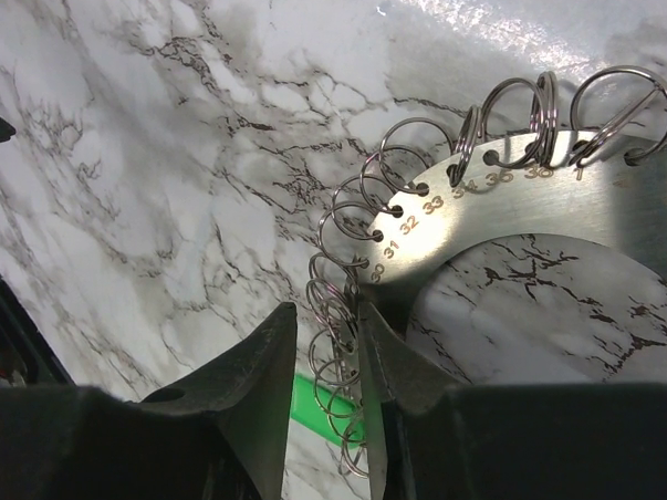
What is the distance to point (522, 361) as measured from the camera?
0.432 ft

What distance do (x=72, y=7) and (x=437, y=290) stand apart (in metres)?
0.251

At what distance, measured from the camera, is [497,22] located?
115mm

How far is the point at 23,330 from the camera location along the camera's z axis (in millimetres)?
422

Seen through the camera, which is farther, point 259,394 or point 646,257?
point 646,257

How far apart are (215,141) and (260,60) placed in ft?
0.143

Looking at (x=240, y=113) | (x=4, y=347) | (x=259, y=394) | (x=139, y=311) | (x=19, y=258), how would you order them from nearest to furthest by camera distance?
1. (x=259, y=394)
2. (x=240, y=113)
3. (x=139, y=311)
4. (x=19, y=258)
5. (x=4, y=347)

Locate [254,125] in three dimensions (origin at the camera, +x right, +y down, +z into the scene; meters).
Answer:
(-0.032, -0.051, 0.178)

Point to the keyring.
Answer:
(518, 207)

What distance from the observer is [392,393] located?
0.236 ft

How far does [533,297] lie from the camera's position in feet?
0.411

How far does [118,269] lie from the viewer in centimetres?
27.7

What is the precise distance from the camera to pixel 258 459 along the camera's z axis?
0.268ft

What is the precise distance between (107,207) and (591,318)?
0.262m

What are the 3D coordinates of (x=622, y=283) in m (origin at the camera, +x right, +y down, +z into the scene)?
(0.076, 0.009, 0.111)

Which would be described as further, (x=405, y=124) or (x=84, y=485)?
(x=405, y=124)

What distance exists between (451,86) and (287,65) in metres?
0.066

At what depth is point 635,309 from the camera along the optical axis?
110mm
